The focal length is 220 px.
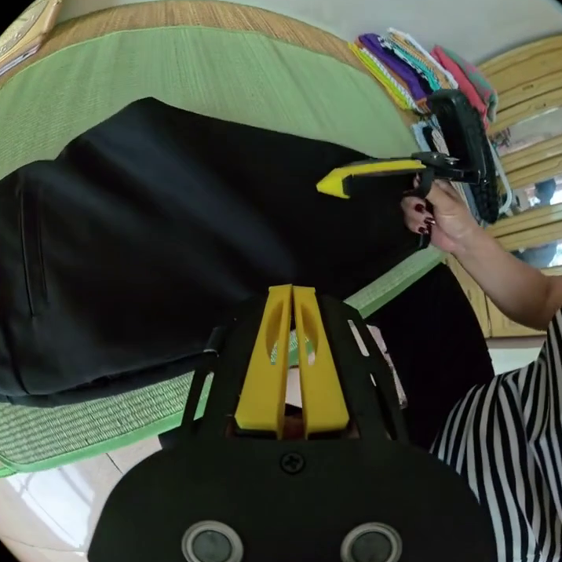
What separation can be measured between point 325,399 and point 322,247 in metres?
0.28

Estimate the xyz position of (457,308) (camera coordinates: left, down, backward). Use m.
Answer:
(-0.431, 0.061, -0.433)

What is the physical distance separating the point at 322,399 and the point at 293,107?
51.1cm

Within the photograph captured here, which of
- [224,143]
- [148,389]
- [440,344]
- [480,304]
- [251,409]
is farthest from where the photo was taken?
[480,304]

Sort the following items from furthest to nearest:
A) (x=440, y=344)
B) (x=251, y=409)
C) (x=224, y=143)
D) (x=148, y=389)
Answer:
(x=440, y=344) → (x=224, y=143) → (x=148, y=389) → (x=251, y=409)

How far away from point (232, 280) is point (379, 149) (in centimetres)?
52.3

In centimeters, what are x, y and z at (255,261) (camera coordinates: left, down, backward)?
(3.3, -2.5, -28.4)

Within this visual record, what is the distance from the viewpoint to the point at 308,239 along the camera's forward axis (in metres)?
0.32

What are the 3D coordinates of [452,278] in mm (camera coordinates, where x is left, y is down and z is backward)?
(-454, -16, -482)

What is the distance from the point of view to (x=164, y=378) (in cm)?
21.0

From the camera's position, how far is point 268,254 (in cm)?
29.1

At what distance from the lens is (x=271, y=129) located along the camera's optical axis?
1.098 feet

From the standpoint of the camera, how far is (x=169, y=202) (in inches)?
9.74

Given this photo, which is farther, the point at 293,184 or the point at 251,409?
the point at 293,184

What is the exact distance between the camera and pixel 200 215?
261mm

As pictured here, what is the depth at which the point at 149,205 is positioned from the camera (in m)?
0.24

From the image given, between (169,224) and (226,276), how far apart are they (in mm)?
95

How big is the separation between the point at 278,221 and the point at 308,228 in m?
0.05

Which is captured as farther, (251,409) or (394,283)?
(394,283)

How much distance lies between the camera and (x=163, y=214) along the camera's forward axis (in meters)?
0.24

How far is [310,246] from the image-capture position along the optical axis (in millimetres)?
320

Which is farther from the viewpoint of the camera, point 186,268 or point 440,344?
point 440,344

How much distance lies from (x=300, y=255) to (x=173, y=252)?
167 mm
